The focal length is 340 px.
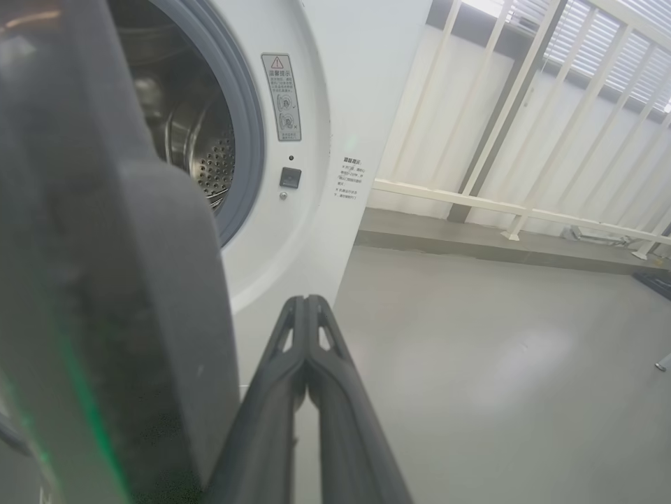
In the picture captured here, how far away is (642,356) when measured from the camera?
1078 millimetres

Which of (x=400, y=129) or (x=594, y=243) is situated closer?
(x=400, y=129)

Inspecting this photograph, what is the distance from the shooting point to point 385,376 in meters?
0.744

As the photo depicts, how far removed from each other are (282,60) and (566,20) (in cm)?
125.3

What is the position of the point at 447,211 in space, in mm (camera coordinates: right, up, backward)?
(476, 172, -1510)

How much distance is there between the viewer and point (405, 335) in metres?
0.871

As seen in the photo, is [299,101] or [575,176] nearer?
[299,101]

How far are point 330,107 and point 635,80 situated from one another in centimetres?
148.7

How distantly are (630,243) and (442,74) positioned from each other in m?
1.322

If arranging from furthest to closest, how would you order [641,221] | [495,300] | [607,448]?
[641,221] → [495,300] → [607,448]

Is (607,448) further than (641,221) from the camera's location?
No

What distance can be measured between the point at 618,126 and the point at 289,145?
60.58 inches

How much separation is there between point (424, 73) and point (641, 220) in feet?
4.288

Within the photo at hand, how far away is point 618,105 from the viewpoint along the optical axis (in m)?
1.276

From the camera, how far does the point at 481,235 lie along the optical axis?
1462 millimetres

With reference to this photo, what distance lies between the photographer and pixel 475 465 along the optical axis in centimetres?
62.3

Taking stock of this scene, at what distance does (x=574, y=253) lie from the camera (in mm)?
1531

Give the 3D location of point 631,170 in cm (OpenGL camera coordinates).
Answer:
(123.2, 33.9, -146.6)

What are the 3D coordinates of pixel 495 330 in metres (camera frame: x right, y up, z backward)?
(0.442, -0.217, -0.991)

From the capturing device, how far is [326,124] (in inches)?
12.79

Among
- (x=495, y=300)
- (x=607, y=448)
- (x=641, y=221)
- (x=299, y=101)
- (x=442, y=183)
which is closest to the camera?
(x=299, y=101)

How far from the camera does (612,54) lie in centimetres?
115.2

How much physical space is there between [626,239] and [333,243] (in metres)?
1.889
